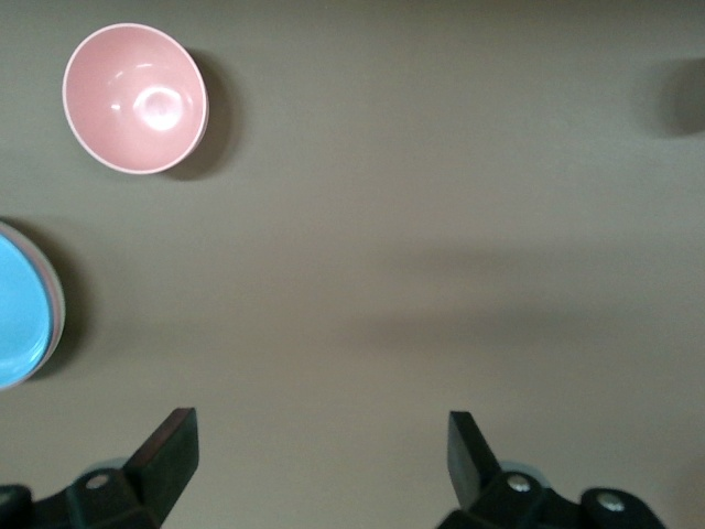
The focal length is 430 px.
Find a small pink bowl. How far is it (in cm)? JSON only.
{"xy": [133, 90], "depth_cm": 43.7}
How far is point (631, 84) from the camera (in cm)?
45.0
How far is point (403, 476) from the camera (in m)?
0.54
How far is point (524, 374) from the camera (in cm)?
51.1
